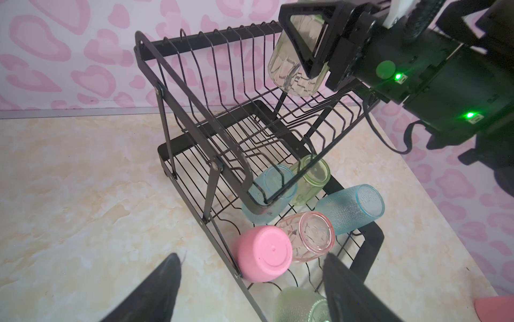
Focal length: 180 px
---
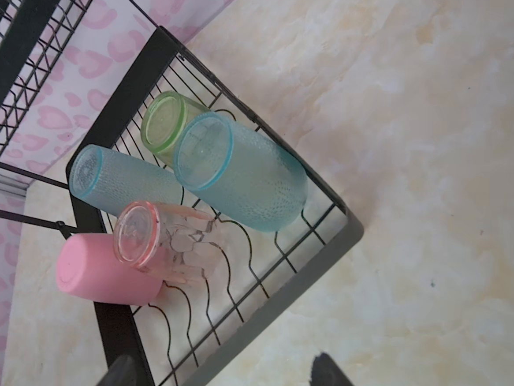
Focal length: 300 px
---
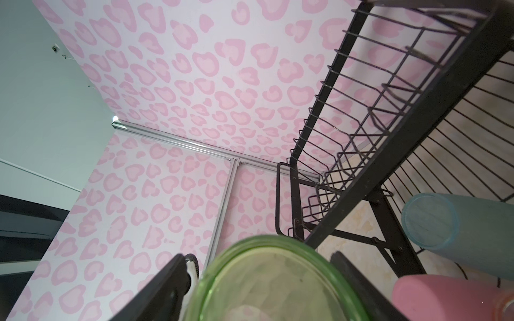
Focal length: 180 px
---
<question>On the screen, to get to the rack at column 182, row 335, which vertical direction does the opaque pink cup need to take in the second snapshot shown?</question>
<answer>down</answer>
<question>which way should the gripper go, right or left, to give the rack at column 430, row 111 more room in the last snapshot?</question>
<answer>left</answer>
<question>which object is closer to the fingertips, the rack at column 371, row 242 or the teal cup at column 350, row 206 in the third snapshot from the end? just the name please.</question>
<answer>teal cup</answer>
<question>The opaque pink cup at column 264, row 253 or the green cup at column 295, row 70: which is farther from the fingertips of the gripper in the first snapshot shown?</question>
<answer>green cup</answer>
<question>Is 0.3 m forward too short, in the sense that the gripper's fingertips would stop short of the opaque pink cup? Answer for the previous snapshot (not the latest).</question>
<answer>no</answer>
